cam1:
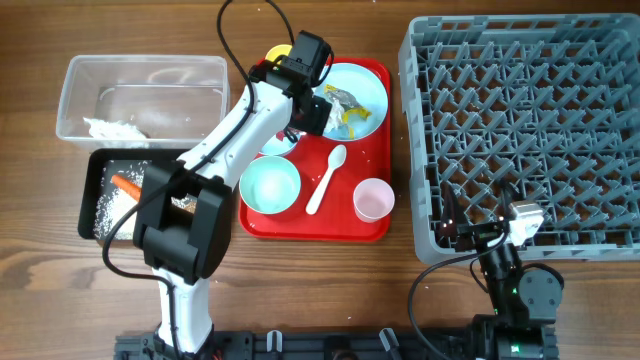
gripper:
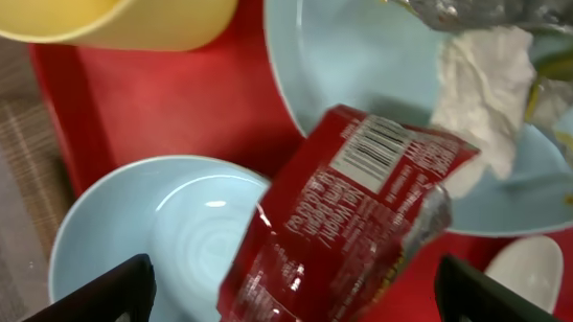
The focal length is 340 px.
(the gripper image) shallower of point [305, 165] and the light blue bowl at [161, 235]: Point [305, 165]
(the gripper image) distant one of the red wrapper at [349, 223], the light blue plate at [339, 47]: The light blue plate
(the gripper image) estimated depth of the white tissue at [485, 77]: 107 mm
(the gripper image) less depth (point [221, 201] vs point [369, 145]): Point [369, 145]
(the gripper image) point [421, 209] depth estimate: 101 mm
